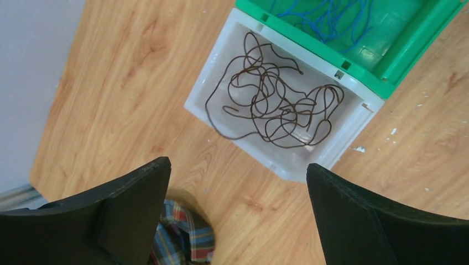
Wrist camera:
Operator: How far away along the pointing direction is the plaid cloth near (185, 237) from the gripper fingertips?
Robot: about 0.039 meters
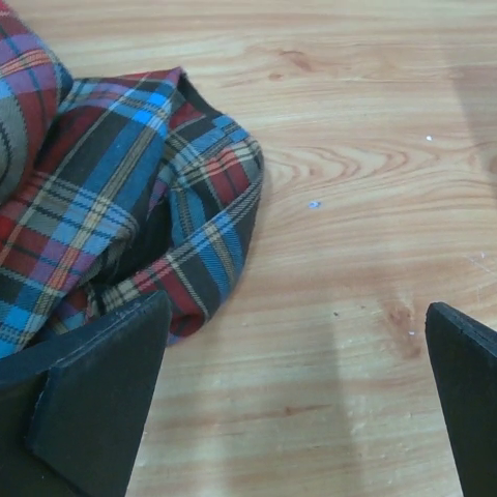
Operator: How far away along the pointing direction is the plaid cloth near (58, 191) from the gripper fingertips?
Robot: about 0.048 meters
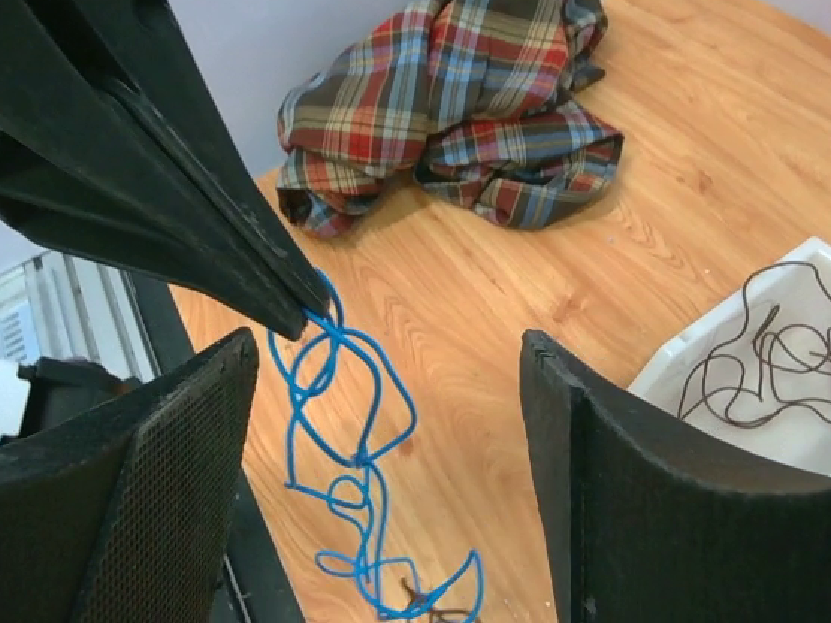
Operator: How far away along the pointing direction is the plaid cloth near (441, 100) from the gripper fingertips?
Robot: about 0.383 meters
